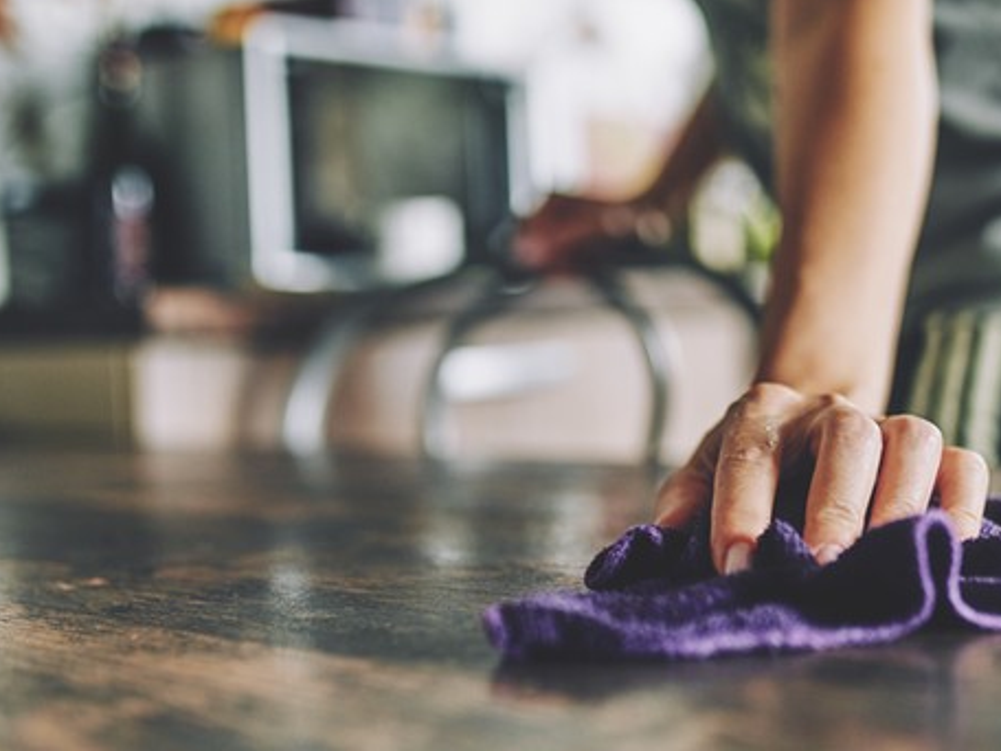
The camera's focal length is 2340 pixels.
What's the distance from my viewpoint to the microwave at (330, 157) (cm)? roughly 269 cm
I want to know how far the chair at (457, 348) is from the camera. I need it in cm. roughly 184 cm
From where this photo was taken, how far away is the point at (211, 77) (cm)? roughly 247 cm
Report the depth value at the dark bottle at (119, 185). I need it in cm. roughly 208 cm
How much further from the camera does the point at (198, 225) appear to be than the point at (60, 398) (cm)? roughly 58 cm
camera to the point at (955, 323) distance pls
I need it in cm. roughly 141 cm
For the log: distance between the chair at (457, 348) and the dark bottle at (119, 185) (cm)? roughly 42 cm
